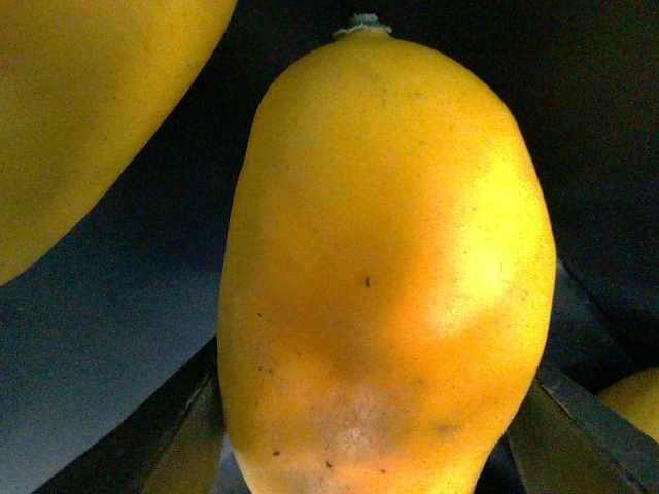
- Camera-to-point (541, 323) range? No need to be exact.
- 7 cm
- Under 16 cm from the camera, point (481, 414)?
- Yes
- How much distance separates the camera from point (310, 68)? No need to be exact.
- 7 cm
